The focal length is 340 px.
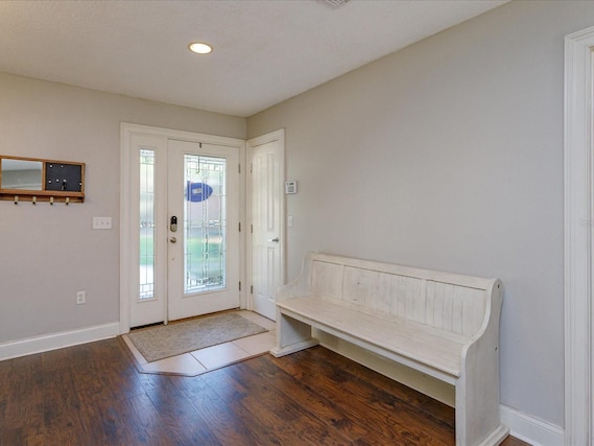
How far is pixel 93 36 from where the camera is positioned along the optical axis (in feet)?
7.21

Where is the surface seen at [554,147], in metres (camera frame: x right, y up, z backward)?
(1.32, 0.39, -1.78)

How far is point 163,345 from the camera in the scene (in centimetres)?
307

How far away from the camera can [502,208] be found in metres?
1.98

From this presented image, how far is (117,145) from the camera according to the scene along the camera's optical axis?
3.29 meters

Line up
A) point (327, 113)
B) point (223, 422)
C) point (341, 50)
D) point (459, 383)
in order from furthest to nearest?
1. point (327, 113)
2. point (341, 50)
3. point (223, 422)
4. point (459, 383)

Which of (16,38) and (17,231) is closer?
(16,38)

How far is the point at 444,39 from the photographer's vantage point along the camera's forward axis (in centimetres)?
223

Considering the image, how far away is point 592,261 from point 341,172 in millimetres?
1763

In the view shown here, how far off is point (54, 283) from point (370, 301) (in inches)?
110

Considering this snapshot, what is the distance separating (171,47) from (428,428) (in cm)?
297

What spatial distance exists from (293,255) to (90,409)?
2.09 metres

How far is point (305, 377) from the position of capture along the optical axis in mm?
2535

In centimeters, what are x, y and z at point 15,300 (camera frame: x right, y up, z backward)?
(-243, -66, -281)

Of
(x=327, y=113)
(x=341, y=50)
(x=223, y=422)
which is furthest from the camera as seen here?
(x=327, y=113)

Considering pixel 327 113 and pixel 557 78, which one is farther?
pixel 327 113

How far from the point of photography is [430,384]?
2289 mm

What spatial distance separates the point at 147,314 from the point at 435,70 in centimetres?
345

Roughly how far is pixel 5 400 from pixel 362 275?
2606 millimetres

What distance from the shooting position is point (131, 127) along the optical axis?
11.0ft

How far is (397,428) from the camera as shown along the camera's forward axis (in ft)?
6.40

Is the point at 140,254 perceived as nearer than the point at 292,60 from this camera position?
No

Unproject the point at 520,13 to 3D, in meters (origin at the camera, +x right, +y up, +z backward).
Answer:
(1.22, 1.15, -1.89)
